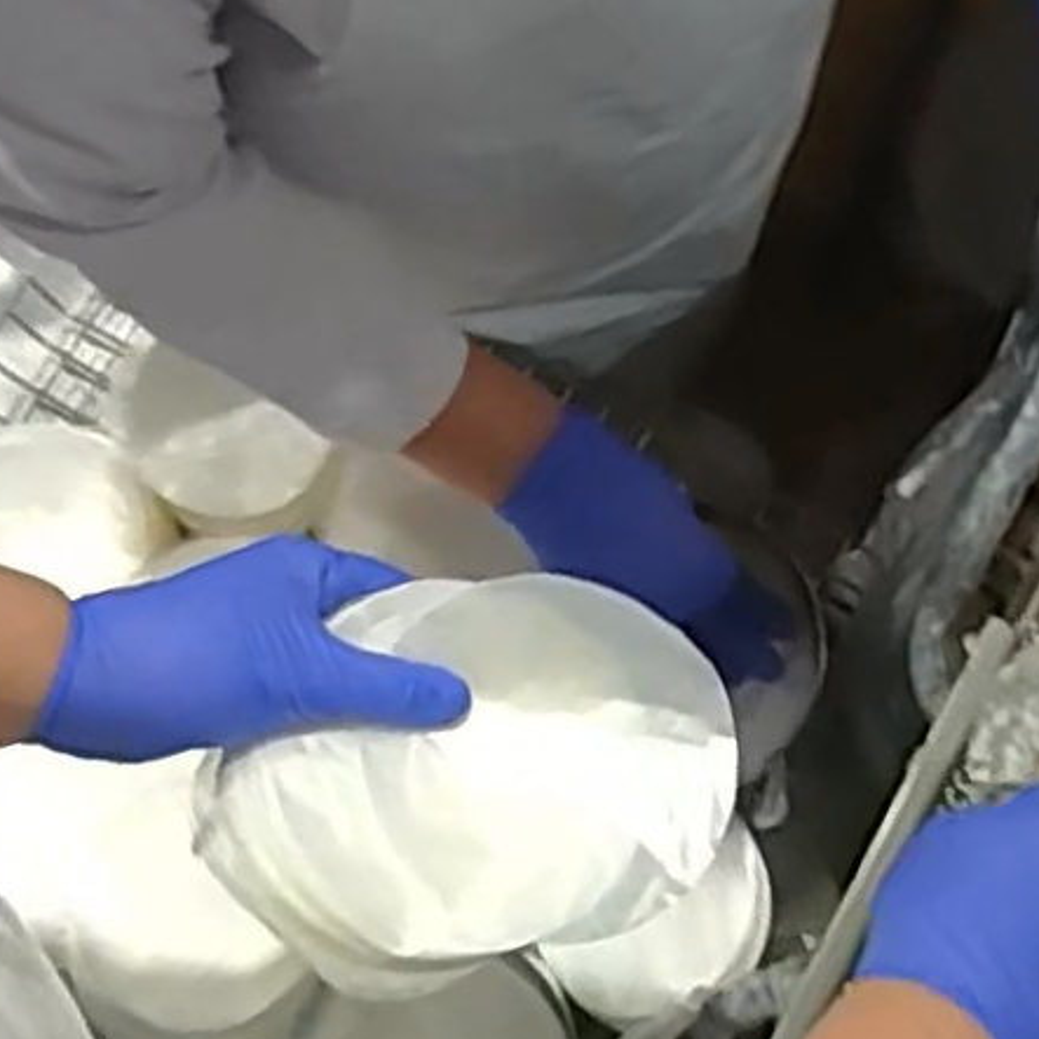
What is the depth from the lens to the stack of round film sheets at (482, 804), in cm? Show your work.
Opposite edges: (198, 783), (739, 783)
Actual span parallel to the image plane ≈ 17.4 cm
Span in pixels = 739 - 198 = 541 px
Focal length ≈ 1520 px
Depth = focal length × actual span / span in pixels = 1520 × 17.4 / 541 = 48.9 cm
